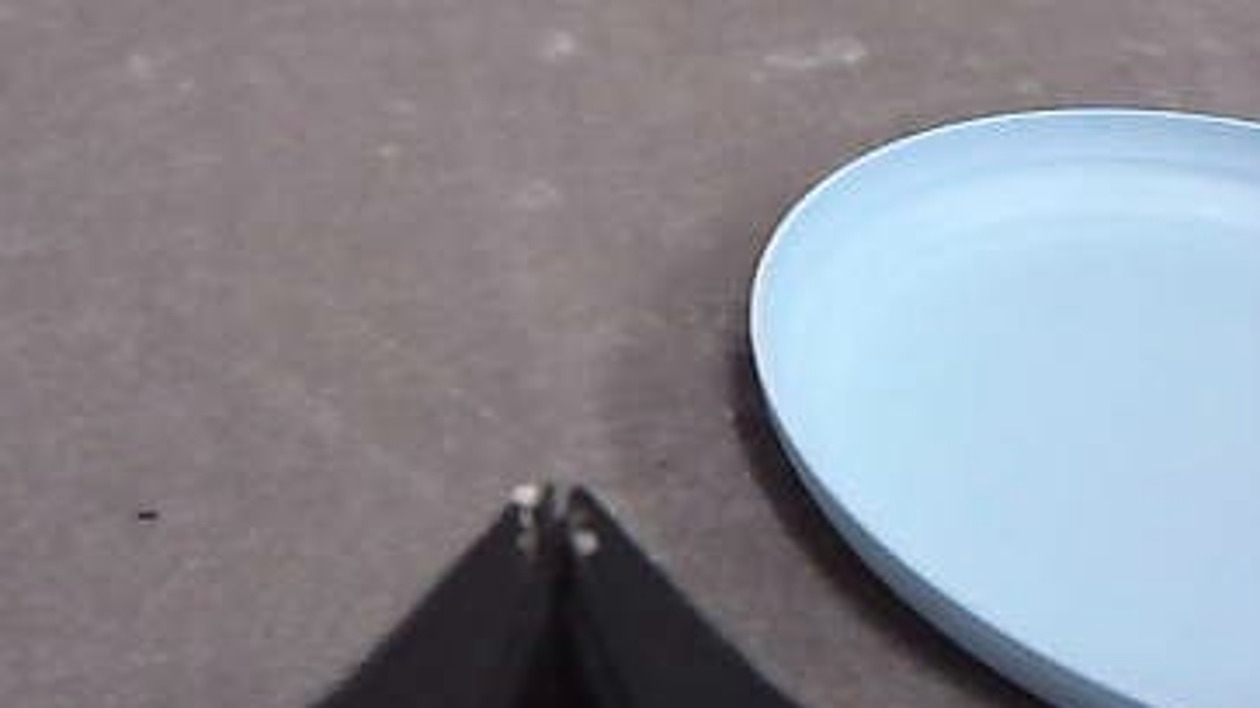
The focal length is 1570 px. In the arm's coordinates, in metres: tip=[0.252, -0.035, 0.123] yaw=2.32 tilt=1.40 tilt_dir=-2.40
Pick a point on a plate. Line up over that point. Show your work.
Plate: pixel (1227, 421)
Where the gripper would land: below the image
Offset right in the image ≈ 0.139 m
Offset up in the image ≈ 0.156 m
Image right, in the arm's axes = (cos(yaw), sin(yaw)) = (cos(2.32), sin(2.32)) = (-0.681, 0.732)
Image up, in the arm's axes = (-sin(yaw), cos(yaw)) = (-0.732, -0.681)
Move = offset right × image right + offset up × image up = 0.139 × (-0.681, 0.732) + 0.156 × (-0.732, -0.681) = (-0.209, -0.004) m
Target = tip + move = (0.252, -0.035) + (-0.209, -0.004) = (0.043, -0.039) m
Distance to move = √((-0.209)² + (-0.004)²) = 0.209 m
Lined up to begin with (within 0.02 m)? 0.209 ≥ 0.02, so no
